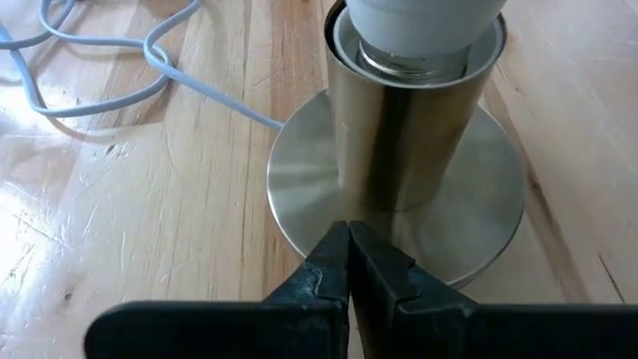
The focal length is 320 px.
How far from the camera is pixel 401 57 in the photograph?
0.078 metres

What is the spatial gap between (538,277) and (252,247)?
0.111 meters

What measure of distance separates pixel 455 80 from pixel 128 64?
20.4 cm

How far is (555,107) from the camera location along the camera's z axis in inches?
6.12

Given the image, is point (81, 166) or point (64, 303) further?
point (81, 166)

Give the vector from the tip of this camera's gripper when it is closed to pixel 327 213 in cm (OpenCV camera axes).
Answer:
(-0.8, -0.6, 2.0)

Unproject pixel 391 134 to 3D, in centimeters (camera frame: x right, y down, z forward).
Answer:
(2.0, -1.3, 9.1)

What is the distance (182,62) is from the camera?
7.81 inches

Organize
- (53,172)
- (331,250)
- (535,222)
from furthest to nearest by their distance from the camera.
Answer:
(53,172) → (535,222) → (331,250)

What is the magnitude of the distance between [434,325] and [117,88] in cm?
21.7

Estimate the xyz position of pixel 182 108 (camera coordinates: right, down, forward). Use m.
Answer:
(-0.077, -0.041, 0.179)

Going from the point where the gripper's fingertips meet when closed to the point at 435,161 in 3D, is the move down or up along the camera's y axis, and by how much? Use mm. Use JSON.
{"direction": "up", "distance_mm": 26}

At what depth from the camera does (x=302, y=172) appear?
0.139 metres

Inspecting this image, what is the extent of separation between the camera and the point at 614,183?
0.437 ft

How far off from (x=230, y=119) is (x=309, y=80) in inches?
1.91

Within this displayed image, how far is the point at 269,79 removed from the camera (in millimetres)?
183

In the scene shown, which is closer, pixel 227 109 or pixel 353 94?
pixel 353 94

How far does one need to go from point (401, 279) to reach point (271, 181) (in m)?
0.084

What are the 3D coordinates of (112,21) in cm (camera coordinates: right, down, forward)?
(-15.0, -11.5, 22.9)

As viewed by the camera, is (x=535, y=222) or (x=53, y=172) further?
(x=53, y=172)

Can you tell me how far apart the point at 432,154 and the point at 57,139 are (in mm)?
197

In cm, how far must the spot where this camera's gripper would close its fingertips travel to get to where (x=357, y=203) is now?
2.2

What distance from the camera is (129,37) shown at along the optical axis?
0.218m

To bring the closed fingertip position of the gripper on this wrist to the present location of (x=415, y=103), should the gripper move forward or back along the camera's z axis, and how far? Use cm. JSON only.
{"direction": "back", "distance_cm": 3.0}

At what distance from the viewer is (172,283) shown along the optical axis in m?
0.130

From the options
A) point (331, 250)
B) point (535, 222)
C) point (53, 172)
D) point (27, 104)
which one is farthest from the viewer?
point (27, 104)

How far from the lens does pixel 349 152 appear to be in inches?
4.25
